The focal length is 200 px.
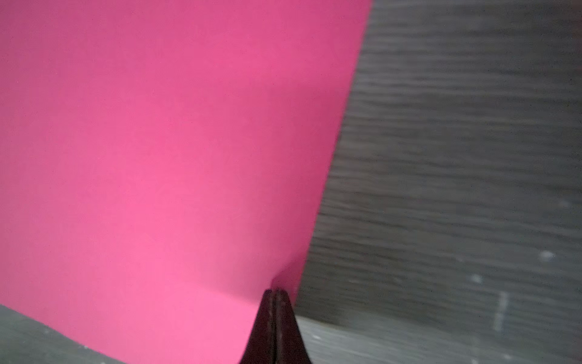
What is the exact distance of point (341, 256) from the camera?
0.279ft

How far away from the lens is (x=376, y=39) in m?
0.065

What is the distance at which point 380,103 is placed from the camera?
69mm

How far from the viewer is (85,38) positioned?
7.7 centimetres

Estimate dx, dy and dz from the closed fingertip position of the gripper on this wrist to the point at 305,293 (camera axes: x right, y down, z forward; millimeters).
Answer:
(10, -4, -2)

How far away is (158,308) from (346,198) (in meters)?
0.114

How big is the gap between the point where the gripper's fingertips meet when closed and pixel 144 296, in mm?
77

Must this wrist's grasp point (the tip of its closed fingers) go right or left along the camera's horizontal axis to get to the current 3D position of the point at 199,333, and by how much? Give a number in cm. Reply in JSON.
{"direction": "left", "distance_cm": 4.5}

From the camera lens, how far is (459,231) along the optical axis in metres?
0.073

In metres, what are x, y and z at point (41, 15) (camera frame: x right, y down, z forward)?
(-0.092, -0.061, 0.078)

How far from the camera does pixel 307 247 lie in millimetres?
87

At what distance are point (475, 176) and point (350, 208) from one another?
1.64 inches

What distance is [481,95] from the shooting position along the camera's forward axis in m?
0.063

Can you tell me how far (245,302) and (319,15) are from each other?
0.374 feet

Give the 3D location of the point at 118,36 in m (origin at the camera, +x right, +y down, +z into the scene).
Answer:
(-0.059, -0.050, 0.074)

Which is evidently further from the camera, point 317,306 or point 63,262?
point 63,262

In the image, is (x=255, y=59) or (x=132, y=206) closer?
(x=255, y=59)

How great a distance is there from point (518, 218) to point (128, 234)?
159mm

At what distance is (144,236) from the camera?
9.9 centimetres

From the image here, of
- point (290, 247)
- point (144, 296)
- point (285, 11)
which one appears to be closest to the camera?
point (285, 11)

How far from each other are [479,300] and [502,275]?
12mm

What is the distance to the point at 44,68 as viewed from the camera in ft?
0.275

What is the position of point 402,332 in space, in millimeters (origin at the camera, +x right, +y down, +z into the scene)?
(52, 60, 87)

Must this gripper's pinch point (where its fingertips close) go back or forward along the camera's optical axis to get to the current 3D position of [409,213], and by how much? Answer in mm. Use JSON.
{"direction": "back", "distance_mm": 20}

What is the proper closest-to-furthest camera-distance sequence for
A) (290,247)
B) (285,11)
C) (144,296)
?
(285,11) → (290,247) → (144,296)

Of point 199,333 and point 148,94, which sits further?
point 199,333

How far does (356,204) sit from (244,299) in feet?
0.225
